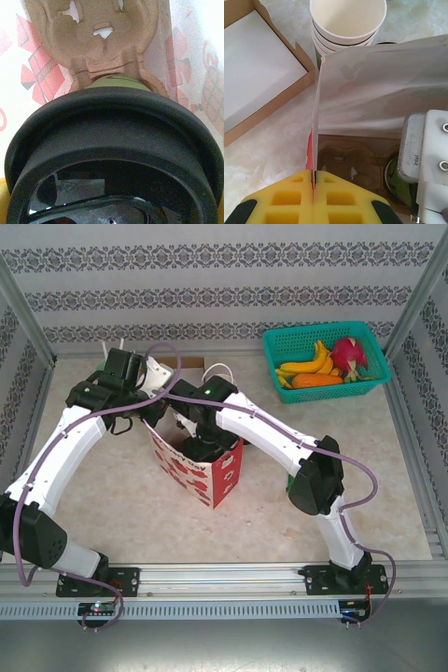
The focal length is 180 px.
Only counting the approach direction, the open brown box seen at (276, 105) is forward of the fingertip plane by 8.8 in.
Measured at the fingertips, my distance to the cardboard cup carrier seen at (346, 161) is 8.4 in.
The sideways correction needed to align the end effector with the open brown box seen at (276, 105) is 2.6 in to the left.
